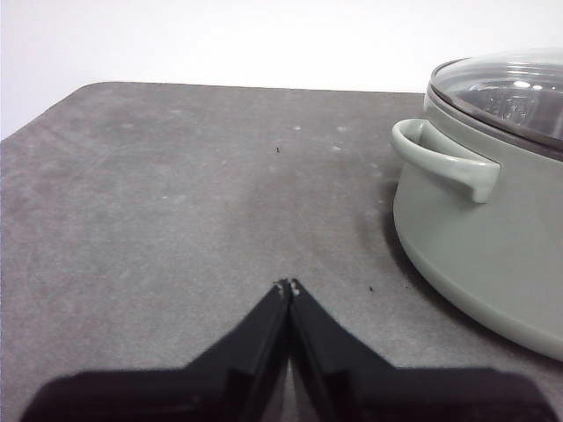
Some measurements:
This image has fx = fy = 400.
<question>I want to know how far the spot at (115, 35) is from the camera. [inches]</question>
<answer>27.8 in</answer>
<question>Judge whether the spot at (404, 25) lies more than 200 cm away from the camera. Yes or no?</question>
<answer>no</answer>
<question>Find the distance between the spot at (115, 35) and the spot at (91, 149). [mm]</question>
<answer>317 mm</answer>
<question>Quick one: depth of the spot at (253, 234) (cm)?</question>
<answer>36.1 cm</answer>
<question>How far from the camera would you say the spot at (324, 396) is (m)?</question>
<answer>0.073 m</answer>
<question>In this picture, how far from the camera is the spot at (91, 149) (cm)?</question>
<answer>49.8 cm</answer>
